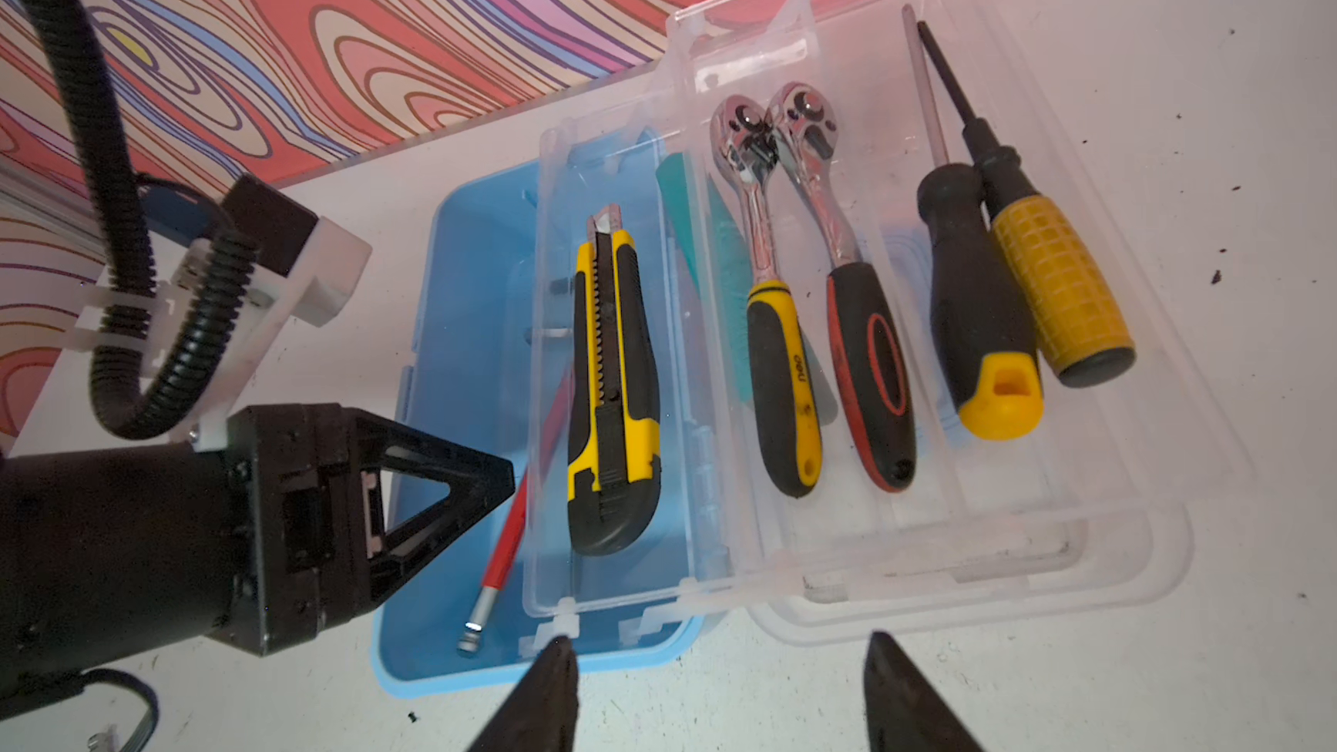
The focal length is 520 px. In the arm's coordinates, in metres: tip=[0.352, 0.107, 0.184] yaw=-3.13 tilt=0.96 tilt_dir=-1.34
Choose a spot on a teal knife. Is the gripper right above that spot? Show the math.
Teal knife: at (721, 267)
Where the gripper would land: (813, 648)
Error right in the image ≈ -0.008 m
Error up in the image ≈ 0.118 m
Image right, in the arm's axes = (cos(yaw), sin(yaw)) = (cos(-3.13), sin(-3.13)) = (-1.000, -0.012)
Image up, in the arm's axes = (-sin(yaw), cos(yaw)) = (0.012, -1.000)
Move = error right * image right + error up * image up = -0.008 * (-1.000, -0.012) + 0.118 * (0.012, -1.000) = (0.009, -0.118) m
New position = tip + move = (0.352, 0.107) + (0.009, -0.118) = (0.361, -0.011) m
Distance to move = sqrt(0.009^2 + (-0.118)^2) = 0.118 m
Lined up (within 0.02 m)? 0.118 >= 0.02, so no
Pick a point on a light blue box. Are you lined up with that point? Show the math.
Light blue box: at (448, 387)
Where the gripper would land: (813, 648)
Error right in the image ≈ -0.192 m
Error up in the image ≈ 0.129 m
Image right, in the arm's axes = (cos(yaw), sin(yaw)) = (cos(-3.13), sin(-3.13)) = (-1.000, -0.012)
Image up, in the arm's axes = (-sin(yaw), cos(yaw)) = (0.012, -1.000)
Move = error right * image right + error up * image up = -0.192 * (-1.000, -0.012) + 0.129 * (0.012, -1.000) = (0.194, -0.127) m
New position = tip + move = (0.352, 0.107) + (0.194, -0.127) = (0.546, -0.020) m
Distance to move = sqrt(0.194^2 + (-0.127)^2) = 0.232 m
Lined up (within 0.02 m)? 0.232 >= 0.02, so no
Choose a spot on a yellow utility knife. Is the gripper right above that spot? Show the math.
Yellow utility knife: at (613, 387)
Where the gripper would land: (813, 648)
Error right in the image ≈ -0.065 m
Error up in the image ≈ 0.095 m
Image right, in the arm's axes = (cos(yaw), sin(yaw)) = (cos(-3.13), sin(-3.13)) = (-1.000, -0.012)
Image up, in the arm's axes = (-sin(yaw), cos(yaw)) = (0.012, -1.000)
Move = error right * image right + error up * image up = -0.065 * (-1.000, -0.012) + 0.095 * (0.012, -1.000) = (0.066, -0.094) m
New position = tip + move = (0.352, 0.107) + (0.066, -0.094) = (0.418, 0.013) m
Distance to move = sqrt(0.066^2 + (-0.094)^2) = 0.115 m
Lined up (within 0.02 m)? 0.115 >= 0.02, so no
